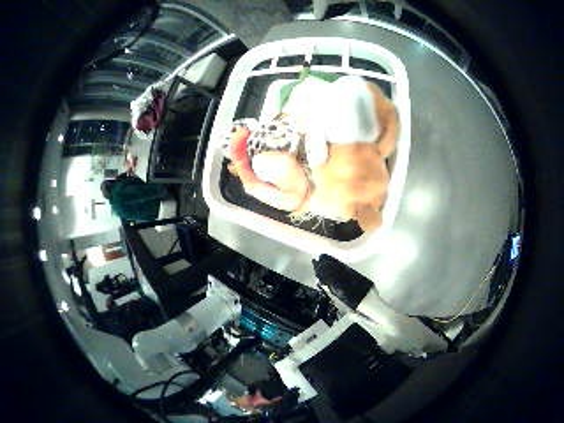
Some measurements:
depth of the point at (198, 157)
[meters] The depth is 1.158 m.
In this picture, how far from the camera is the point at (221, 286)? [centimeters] The point at (221, 286) sits about 35.4 cm away.
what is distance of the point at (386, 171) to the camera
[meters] It's about 0.128 m away.
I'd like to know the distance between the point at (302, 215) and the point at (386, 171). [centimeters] Around 15.3 cm, point to point.
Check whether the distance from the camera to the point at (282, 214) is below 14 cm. no
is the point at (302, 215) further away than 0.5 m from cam no
